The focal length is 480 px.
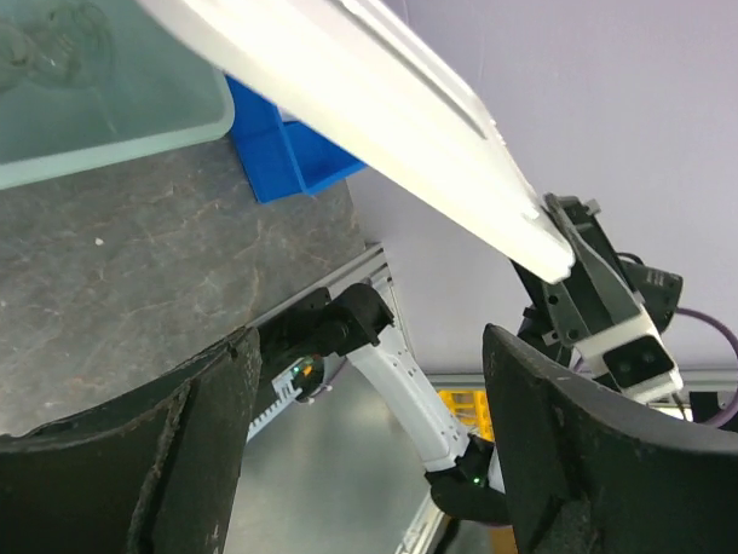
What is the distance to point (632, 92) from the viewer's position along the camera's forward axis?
0.635 m

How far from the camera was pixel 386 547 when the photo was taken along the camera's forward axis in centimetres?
81.5

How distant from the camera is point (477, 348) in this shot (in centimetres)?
90.7

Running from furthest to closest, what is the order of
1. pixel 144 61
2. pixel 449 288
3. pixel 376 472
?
pixel 449 288, pixel 376 472, pixel 144 61

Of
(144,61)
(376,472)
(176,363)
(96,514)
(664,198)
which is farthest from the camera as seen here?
(376,472)

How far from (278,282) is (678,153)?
577 mm

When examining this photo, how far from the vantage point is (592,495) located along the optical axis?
0.075 meters

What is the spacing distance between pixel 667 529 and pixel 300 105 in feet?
0.502

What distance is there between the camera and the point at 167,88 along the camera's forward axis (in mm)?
440

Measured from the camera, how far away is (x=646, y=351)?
340 millimetres

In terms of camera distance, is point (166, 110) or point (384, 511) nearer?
point (166, 110)

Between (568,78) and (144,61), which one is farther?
(568,78)

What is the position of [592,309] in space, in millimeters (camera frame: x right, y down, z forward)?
(164, 24, 345)

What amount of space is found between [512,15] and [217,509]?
0.745 m

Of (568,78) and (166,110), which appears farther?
(568,78)

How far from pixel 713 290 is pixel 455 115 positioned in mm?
615

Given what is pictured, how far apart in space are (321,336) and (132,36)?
36.9 centimetres

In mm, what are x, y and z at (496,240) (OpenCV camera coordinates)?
(66, -19, 246)

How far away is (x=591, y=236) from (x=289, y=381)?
0.449 m

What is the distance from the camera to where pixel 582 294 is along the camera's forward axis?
1.129ft

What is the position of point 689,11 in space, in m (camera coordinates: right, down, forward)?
(0.396, -0.329, 0.576)

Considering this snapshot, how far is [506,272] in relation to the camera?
2.701 ft

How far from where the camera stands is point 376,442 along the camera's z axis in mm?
825
